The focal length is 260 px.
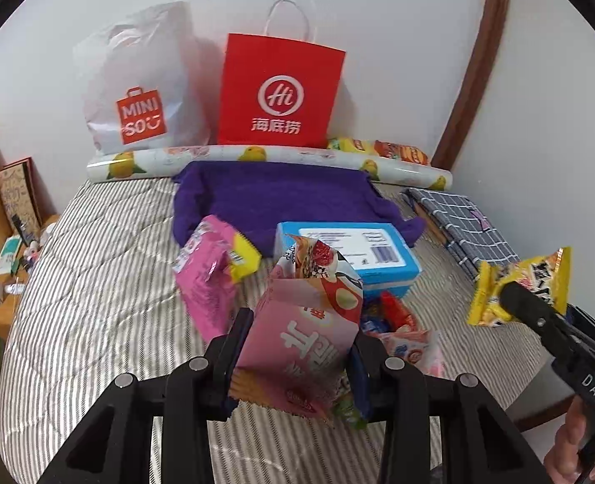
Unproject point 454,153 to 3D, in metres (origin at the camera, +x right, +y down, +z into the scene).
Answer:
(0.519, -0.295, 0.696)

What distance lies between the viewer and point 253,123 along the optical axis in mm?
459

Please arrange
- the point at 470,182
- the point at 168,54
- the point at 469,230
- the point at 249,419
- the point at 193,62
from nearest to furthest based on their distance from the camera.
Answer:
the point at 249,419, the point at 168,54, the point at 193,62, the point at 469,230, the point at 470,182

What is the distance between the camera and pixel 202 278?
216 mm

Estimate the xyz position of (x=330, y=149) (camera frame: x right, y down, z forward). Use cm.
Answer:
(7.4, -21.2, 55.7)

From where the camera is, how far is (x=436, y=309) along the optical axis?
30.6 centimetres

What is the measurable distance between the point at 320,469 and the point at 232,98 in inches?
21.41

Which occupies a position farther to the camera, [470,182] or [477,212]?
[470,182]

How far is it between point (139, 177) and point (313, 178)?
33.4 centimetres

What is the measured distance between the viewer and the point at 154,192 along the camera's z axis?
0.388 m

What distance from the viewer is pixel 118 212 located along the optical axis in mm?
334

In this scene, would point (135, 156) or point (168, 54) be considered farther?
point (135, 156)

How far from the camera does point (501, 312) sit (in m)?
0.123

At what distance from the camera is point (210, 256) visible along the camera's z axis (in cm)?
22.3

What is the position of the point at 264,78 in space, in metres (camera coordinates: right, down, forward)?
(-0.059, -0.299, 0.398)

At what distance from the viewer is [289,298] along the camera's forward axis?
9.5 cm

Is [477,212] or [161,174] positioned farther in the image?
[477,212]

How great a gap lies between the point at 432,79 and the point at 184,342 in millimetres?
825

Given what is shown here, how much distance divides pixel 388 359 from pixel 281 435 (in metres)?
0.157

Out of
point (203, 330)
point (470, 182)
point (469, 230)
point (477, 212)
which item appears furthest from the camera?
point (470, 182)

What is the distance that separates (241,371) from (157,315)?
0.678ft

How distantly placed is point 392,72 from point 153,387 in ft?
2.426

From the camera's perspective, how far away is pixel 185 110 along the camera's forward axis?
0.386 metres
